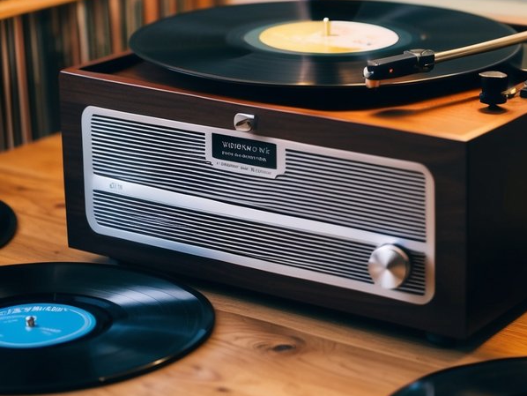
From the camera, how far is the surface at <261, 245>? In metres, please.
About 1.39 meters.
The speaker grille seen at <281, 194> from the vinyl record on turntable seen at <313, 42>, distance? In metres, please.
About 0.16 meters.
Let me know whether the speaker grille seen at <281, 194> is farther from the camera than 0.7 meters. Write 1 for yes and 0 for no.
1
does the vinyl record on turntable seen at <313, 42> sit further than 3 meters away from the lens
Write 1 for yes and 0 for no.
0
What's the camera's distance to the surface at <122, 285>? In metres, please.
About 1.42 meters.
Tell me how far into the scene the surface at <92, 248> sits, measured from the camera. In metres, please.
About 1.47 meters.
